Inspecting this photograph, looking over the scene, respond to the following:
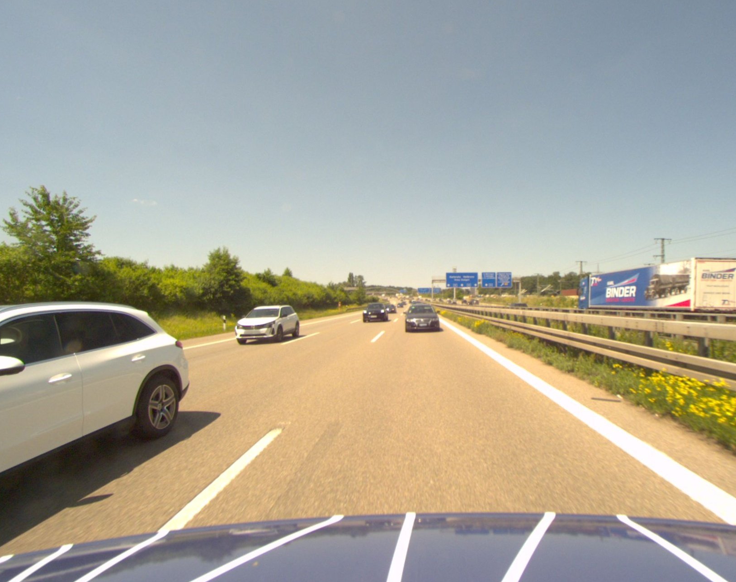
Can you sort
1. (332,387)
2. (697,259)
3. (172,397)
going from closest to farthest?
(172,397) → (332,387) → (697,259)

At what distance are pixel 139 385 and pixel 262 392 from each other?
3492 millimetres

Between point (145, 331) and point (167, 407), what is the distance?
3.25 ft

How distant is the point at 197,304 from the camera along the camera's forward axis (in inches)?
1847

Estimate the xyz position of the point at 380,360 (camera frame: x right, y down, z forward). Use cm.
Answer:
(45, 202, 1181)

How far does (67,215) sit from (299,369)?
23.0 metres

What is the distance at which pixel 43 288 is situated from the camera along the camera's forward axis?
25.8 meters

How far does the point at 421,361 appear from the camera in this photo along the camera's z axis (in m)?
11.2

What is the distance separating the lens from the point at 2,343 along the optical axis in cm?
370

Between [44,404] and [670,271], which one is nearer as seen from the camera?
[44,404]

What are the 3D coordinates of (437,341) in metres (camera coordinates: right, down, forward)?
(3.01, 2.09, 16.77)

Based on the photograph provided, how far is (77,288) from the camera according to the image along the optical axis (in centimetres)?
2640

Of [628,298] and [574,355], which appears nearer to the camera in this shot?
[574,355]

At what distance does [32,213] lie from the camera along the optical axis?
92.3 feet

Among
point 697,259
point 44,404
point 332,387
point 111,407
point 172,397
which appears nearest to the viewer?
point 44,404

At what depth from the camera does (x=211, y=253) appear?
4686 cm

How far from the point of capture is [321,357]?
13.1 metres

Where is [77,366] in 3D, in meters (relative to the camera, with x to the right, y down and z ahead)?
(-2.78, 0.75, 4.32)

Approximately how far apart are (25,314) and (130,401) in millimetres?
26093

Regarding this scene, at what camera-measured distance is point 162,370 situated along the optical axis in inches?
209

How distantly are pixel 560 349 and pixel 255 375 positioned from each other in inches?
318

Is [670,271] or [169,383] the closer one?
[169,383]

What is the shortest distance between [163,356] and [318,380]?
420 centimetres
